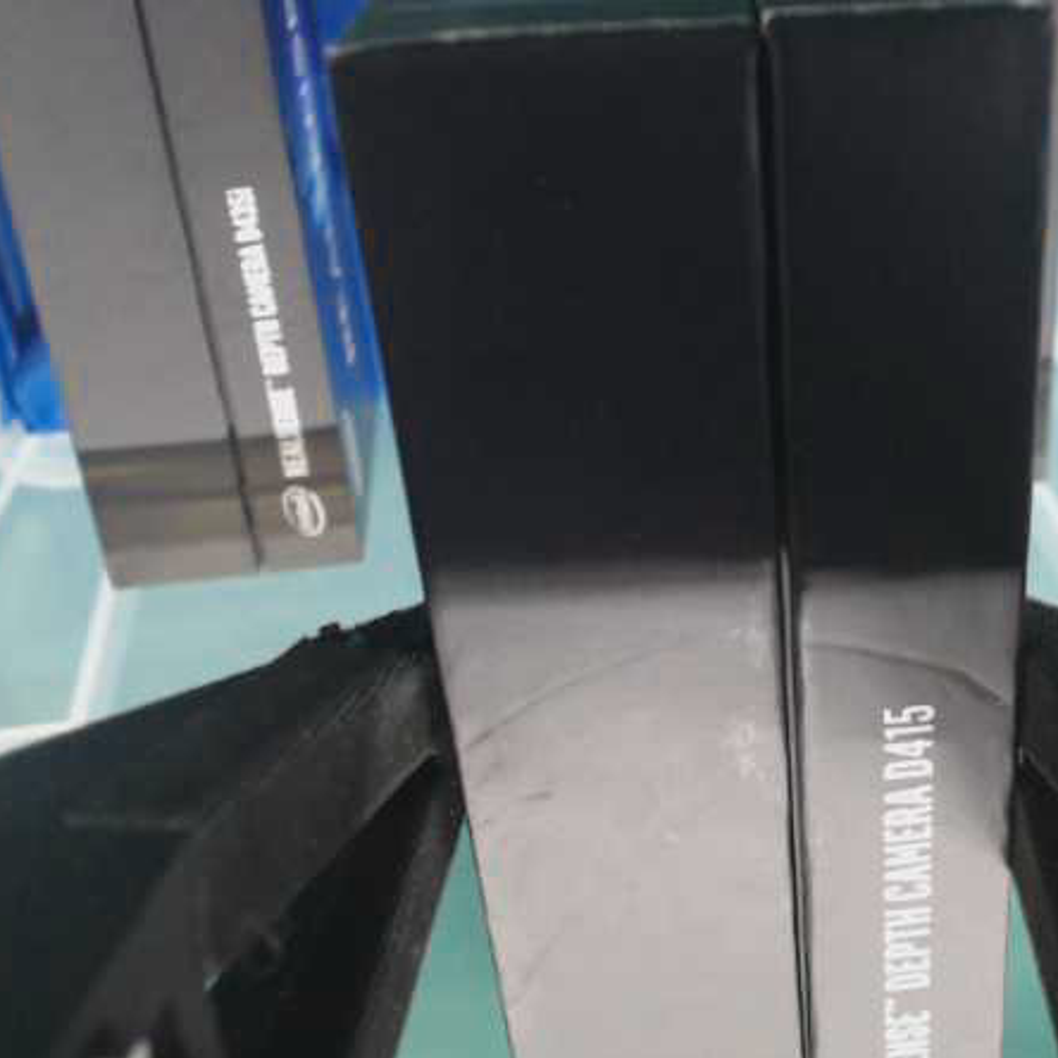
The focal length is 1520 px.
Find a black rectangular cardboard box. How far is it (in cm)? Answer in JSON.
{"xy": [554, 156], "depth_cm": 11.0}
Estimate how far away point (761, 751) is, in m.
0.138
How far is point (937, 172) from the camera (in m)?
0.112
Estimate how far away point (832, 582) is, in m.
0.129
